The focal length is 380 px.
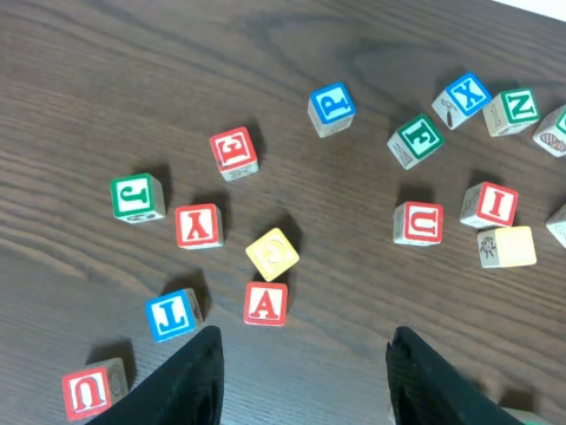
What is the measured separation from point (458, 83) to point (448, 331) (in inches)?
8.06

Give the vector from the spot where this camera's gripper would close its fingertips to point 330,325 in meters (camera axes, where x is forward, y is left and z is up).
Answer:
(0.212, -0.035, -0.057)

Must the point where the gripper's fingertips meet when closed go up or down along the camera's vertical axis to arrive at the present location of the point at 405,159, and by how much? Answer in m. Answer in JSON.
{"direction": "up", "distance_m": 0.078}

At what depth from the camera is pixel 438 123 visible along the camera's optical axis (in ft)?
1.100

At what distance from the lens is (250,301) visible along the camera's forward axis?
0.281m

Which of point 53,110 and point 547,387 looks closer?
point 547,387

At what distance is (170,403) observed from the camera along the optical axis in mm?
62

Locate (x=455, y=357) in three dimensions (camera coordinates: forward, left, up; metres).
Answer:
(0.303, -0.141, -0.118)

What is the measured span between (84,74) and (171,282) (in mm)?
197

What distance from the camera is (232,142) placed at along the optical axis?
300 millimetres

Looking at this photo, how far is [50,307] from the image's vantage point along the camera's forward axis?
0.309 m

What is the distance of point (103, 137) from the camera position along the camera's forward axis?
0.332 meters

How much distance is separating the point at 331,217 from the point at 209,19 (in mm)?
212

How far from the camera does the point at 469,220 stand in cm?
30.8

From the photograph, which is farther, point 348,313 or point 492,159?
point 492,159

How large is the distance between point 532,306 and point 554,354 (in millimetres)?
42

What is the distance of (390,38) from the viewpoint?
0.348 m

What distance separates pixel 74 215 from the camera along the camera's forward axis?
321 millimetres

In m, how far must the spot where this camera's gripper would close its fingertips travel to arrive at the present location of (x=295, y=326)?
0.220

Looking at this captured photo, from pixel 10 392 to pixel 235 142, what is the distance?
25.6cm

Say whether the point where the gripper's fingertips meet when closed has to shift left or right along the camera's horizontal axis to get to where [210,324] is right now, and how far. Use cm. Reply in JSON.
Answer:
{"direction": "left", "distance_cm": 6.1}

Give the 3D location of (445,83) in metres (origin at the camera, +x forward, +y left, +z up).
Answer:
(0.341, -0.148, 0.118)

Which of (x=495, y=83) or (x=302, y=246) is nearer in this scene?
(x=302, y=246)

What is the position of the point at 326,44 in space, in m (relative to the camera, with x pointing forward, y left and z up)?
(0.347, -0.040, 0.153)

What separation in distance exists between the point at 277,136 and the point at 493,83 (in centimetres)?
20.6
